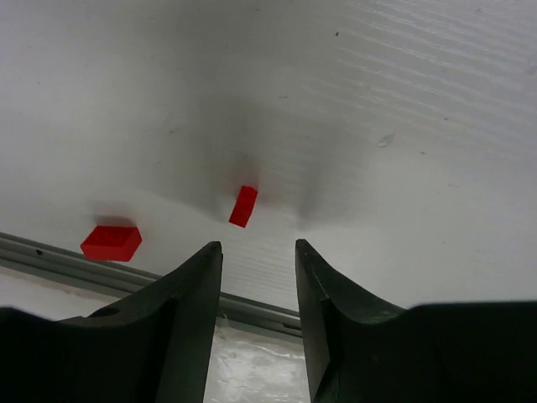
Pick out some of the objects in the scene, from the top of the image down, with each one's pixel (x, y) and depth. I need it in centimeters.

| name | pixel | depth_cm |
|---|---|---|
| red block | [242, 212] | 14.3 |
| red block | [104, 243] | 16.5 |

